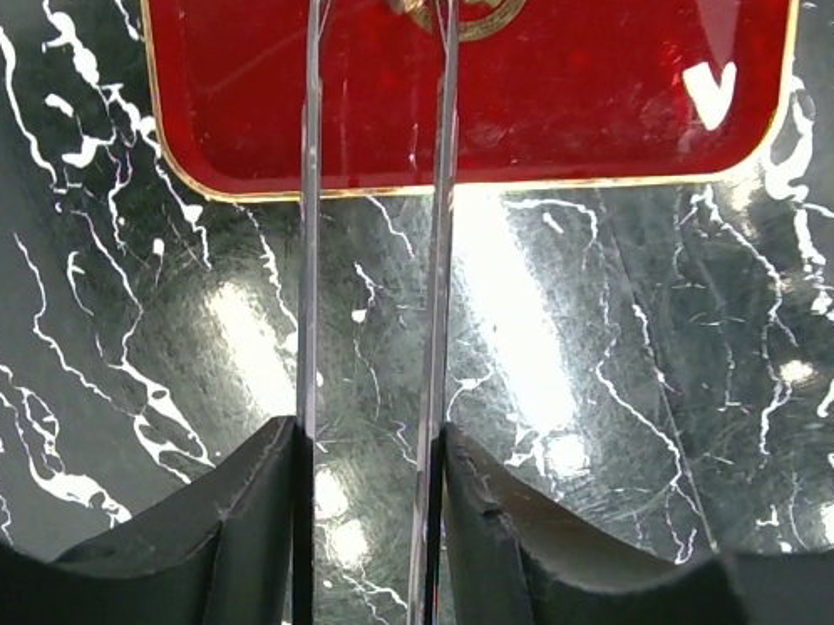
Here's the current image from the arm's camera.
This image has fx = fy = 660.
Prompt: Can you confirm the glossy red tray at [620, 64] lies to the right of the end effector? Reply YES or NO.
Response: YES

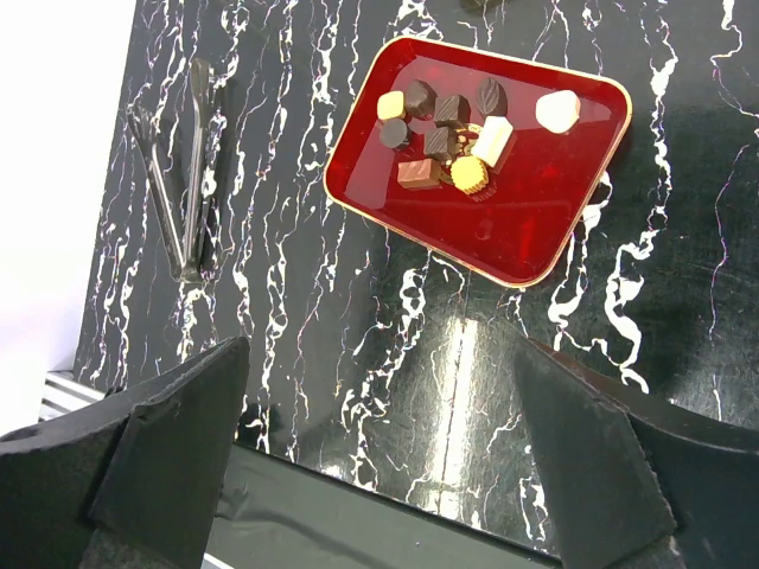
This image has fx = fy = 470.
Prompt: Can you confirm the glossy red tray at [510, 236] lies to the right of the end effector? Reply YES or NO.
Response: YES

